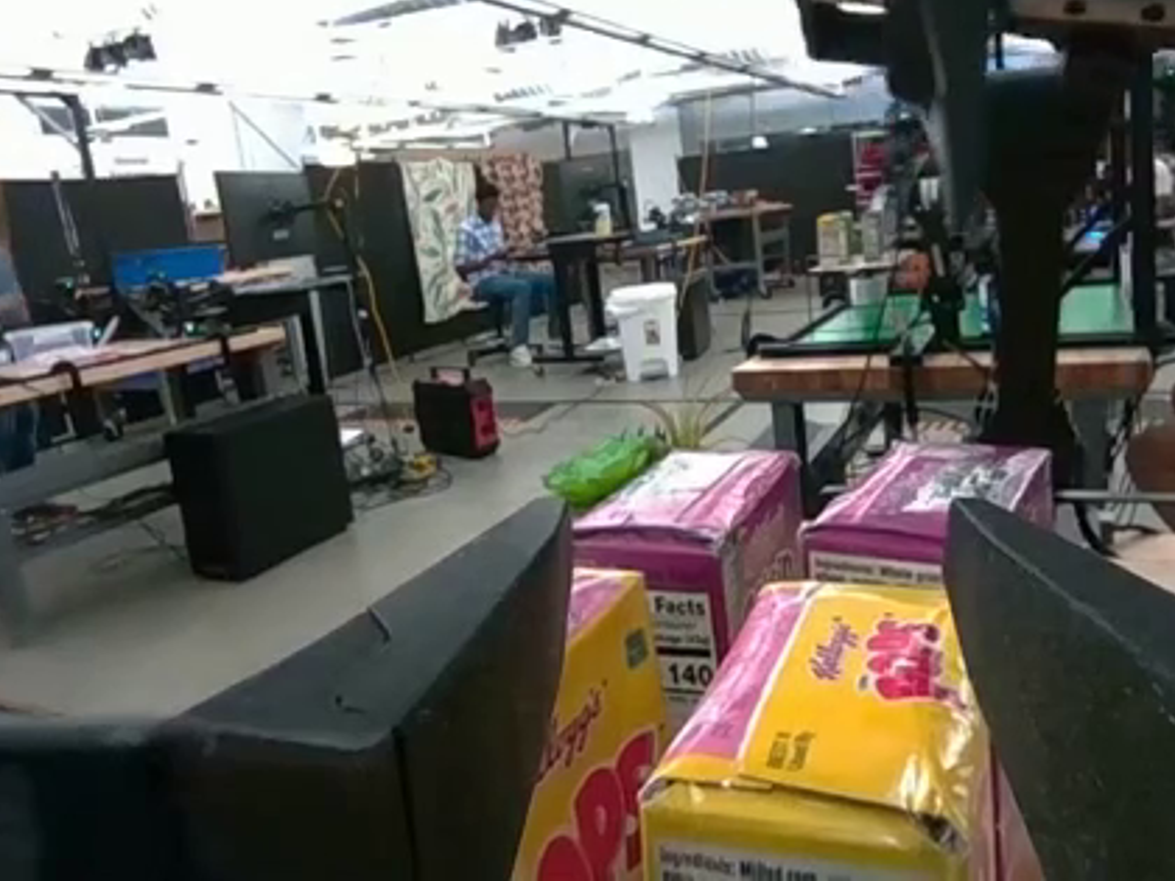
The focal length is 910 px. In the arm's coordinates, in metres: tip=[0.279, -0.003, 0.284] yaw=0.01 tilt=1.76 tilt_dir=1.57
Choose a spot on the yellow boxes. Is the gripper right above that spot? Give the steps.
Yellow boxes: at (823, 711)
Spot straight below the gripper: (792, 805)
Error right in the image ≈ 0.006 m
Error up in the image ≈ 0.017 m
Image right, in the arm's axes = (cos(yaw), sin(yaw)) = (cos(0.01), sin(0.01)) = (1.000, 0.010)
Image up, in the arm's axes = (-sin(yaw), cos(yaw)) = (-0.010, 1.000)
Move = error right × image right + error up × image up = 0.006 × (1.000, 0.010) + 0.017 × (-0.010, 1.000) = (0.006, 0.017) m
New position = tip + move = (0.279, -0.003) + (0.006, 0.017) = (0.285, 0.014) m
Length of the move = √(0.006² + 0.017²) = 0.018 m
Lined up (within 0.02 m)? 0.018 < 0.02, so yes
